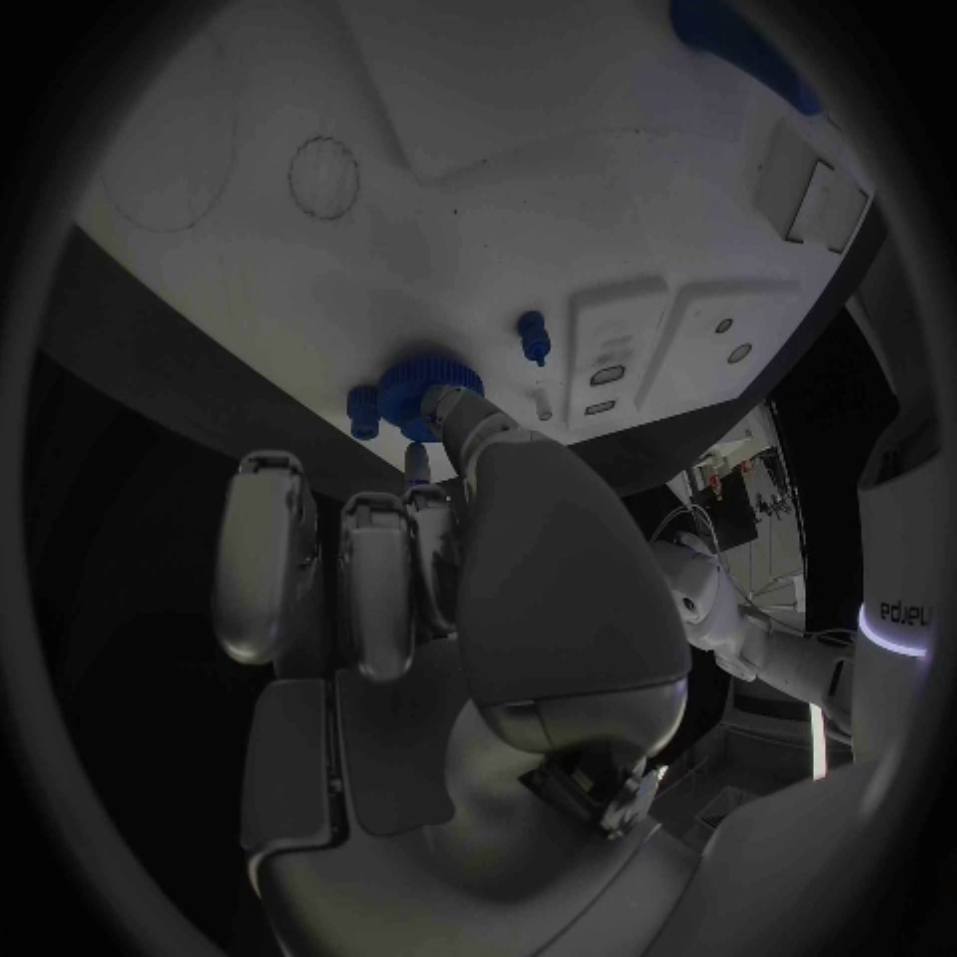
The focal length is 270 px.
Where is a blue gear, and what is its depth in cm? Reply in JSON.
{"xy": [403, 389], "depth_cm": 13.1}
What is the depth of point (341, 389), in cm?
14.3
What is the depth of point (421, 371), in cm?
12.8
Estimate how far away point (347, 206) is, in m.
0.064
